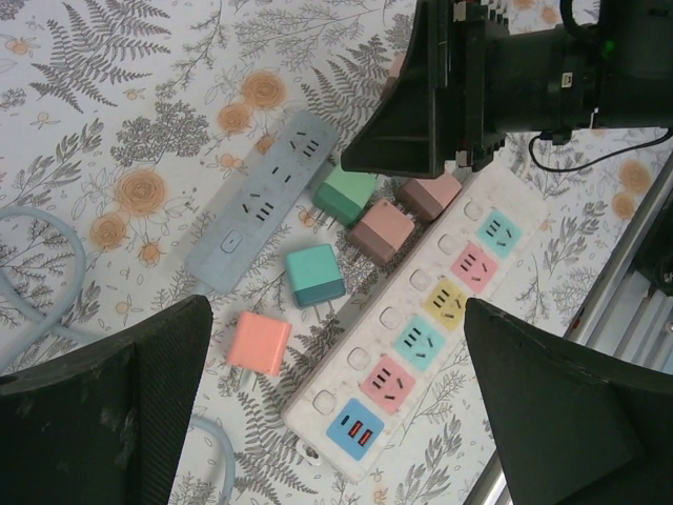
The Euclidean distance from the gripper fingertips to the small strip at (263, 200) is 20.9cm.
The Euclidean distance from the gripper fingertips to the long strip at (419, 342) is 20.7cm.
